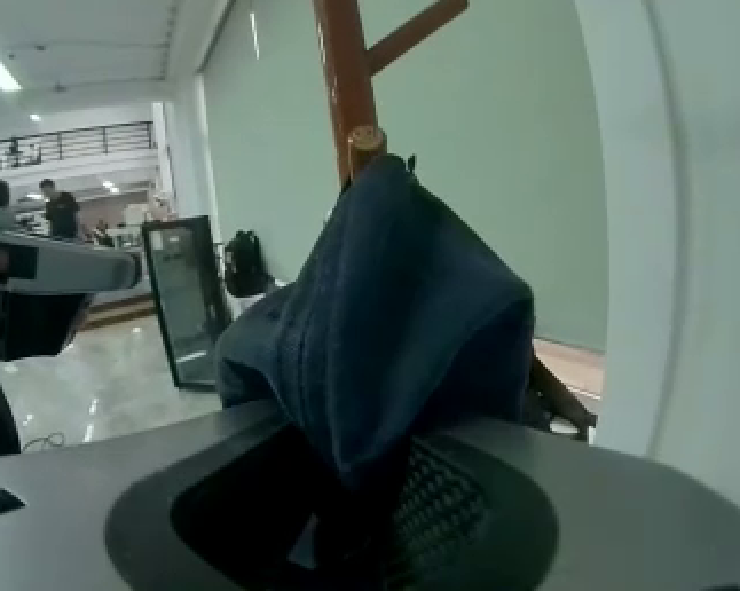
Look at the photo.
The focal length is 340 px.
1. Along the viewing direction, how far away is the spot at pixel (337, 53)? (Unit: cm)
about 18.8 cm
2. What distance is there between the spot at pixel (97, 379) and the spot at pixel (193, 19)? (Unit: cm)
about 282.6 cm
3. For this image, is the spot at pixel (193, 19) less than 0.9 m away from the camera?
no
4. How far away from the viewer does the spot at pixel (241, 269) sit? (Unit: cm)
about 253.6 cm
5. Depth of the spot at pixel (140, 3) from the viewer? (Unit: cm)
about 164.2 cm
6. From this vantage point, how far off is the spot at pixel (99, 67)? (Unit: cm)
about 226.8 cm
